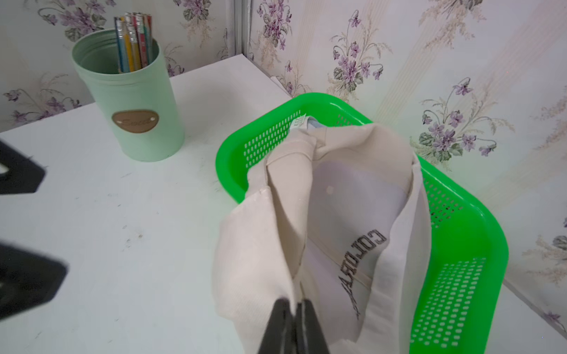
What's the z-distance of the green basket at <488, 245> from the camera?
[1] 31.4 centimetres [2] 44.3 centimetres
[1] 31.4 centimetres
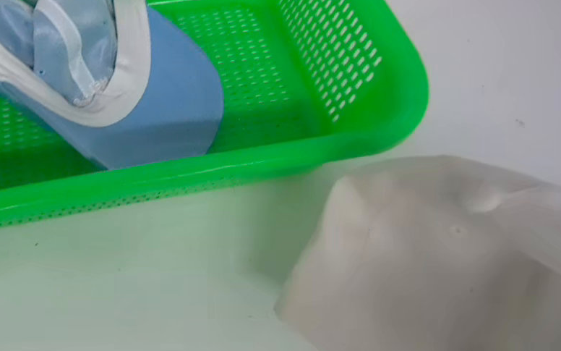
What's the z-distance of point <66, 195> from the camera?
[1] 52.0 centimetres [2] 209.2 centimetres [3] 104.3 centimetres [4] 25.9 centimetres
[4] 25.9 centimetres
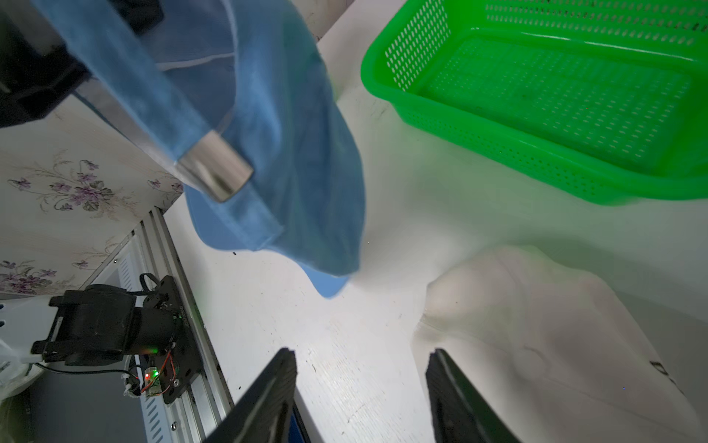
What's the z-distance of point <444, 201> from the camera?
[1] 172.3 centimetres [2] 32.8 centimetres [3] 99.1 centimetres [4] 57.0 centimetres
[2] 32.8 centimetres
